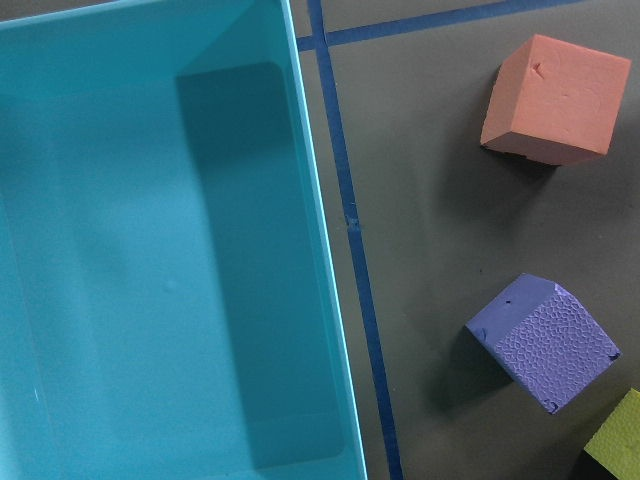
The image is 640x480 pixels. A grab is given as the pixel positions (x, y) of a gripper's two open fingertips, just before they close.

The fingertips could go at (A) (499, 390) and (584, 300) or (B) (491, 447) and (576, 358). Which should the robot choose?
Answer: A

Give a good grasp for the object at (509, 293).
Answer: [[490, 379], [580, 298]]

